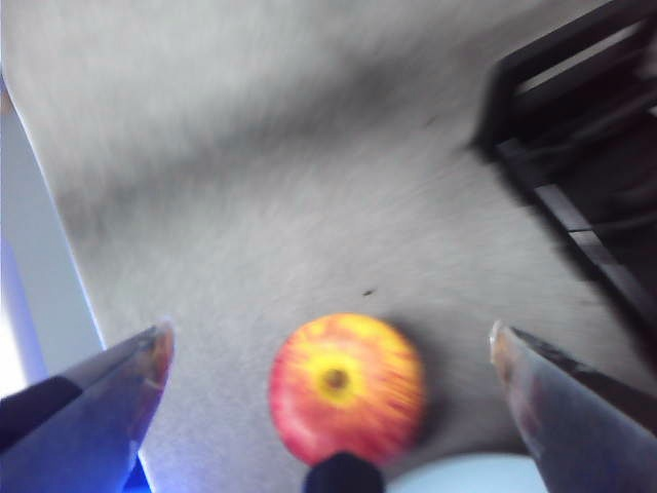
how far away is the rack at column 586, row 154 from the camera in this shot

0.256 metres

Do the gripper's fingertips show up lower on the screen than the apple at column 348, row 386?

no

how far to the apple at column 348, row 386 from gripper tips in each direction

right: 0.006 metres / down: 0.069 metres / forward: 0.064 metres

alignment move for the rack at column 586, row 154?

right: 0.138 metres / up: 0.026 metres

